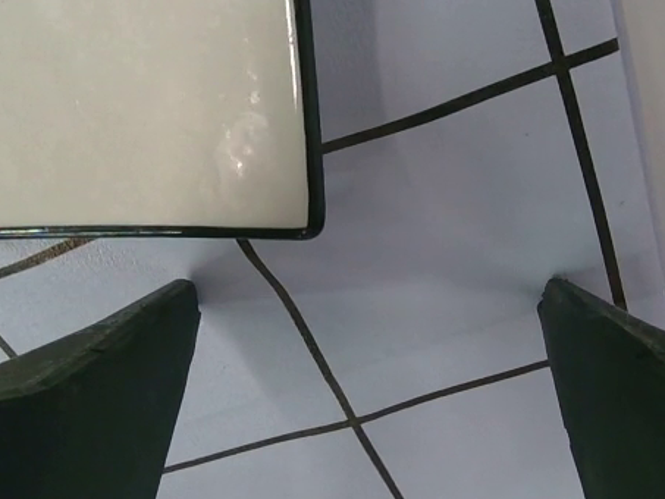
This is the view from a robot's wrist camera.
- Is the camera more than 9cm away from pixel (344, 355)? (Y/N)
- Y
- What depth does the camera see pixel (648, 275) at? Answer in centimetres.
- 14.5cm
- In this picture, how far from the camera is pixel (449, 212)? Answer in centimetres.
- 14.0cm
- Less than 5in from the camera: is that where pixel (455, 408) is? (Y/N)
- N
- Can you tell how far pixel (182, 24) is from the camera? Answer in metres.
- 0.109m
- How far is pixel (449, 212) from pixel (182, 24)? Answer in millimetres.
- 73mm
